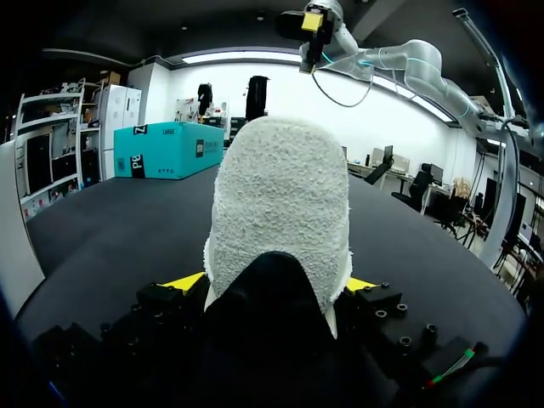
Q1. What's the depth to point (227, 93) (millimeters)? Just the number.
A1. 2846

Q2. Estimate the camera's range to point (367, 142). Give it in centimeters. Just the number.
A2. 300

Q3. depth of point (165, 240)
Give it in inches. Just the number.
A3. 7

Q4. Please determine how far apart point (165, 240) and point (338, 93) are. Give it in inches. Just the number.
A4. 146

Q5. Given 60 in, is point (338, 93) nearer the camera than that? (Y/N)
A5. N

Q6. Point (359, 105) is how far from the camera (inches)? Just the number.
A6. 110

